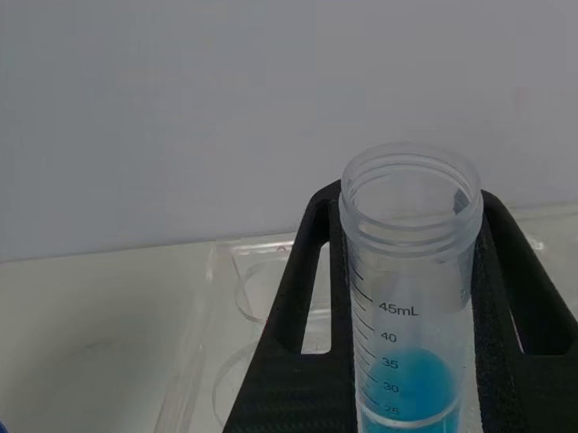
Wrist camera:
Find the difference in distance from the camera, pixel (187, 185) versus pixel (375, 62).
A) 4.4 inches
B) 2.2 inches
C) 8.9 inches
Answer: B
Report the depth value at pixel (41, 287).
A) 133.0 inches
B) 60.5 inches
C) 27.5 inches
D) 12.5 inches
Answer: D
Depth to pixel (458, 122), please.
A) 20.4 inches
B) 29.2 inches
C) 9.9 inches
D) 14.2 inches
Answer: C
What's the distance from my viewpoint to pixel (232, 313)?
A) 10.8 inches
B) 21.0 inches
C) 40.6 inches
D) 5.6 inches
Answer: A
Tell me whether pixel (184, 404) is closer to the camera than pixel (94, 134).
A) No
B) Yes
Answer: B
